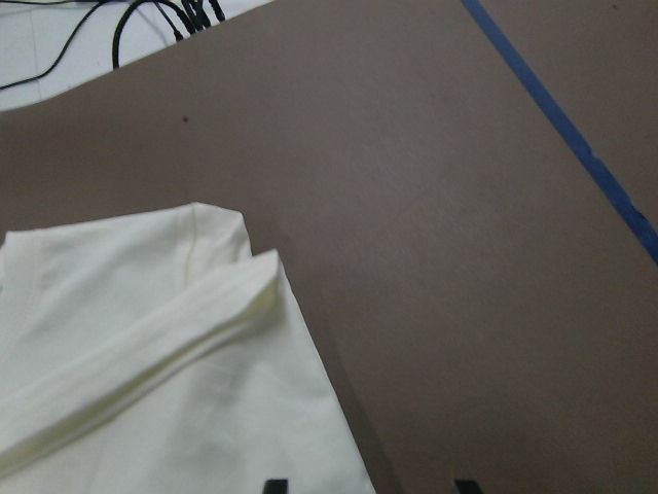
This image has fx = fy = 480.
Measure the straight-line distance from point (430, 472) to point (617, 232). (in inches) Approximately 6.1 in.
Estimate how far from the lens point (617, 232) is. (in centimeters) That's 24.8 cm.
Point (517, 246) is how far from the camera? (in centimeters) Approximately 25.5 cm.
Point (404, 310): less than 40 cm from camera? yep
